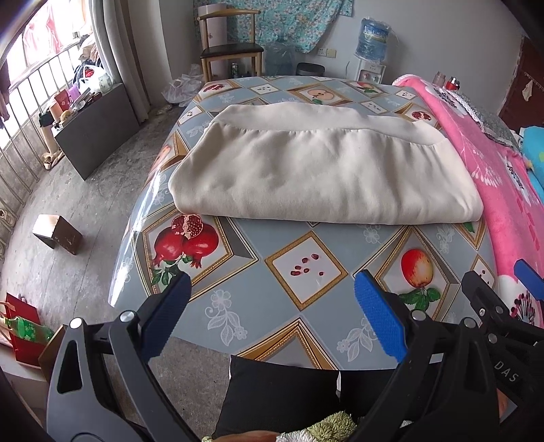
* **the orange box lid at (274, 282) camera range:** Not in this picture.
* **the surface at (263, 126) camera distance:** 32.6 cm.
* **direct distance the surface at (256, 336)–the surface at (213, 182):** 18.1 cm.
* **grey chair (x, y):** Not visible.
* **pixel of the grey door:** Not visible.
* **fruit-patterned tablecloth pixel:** (306, 269)
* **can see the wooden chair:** Yes.
